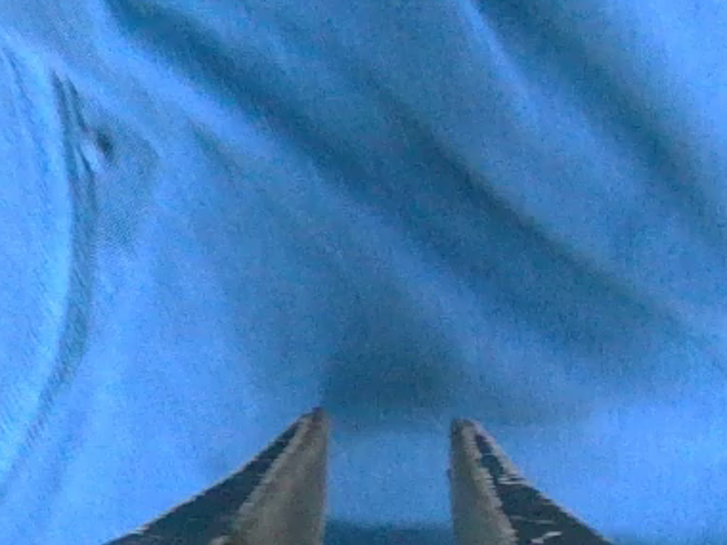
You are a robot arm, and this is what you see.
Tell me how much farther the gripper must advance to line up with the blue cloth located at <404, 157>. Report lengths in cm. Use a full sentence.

Only counting the approach direction, the blue cloth located at <404, 157> is forward of the fingertip plane by 3 centimeters.

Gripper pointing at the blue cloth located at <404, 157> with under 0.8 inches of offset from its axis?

no

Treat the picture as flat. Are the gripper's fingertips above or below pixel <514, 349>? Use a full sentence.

The gripper's fingertips appear below pixel <514, 349> in the picture.

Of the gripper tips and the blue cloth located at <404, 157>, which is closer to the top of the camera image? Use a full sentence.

The blue cloth located at <404, 157> is closer to the top edge than the gripper tips.

